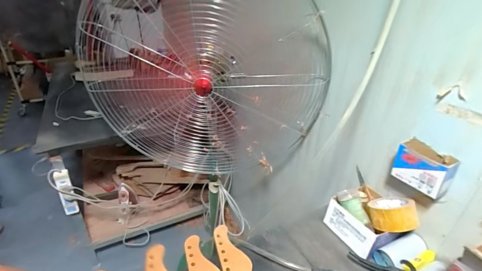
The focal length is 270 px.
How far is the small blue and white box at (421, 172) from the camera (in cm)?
63.3
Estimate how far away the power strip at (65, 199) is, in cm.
123.9
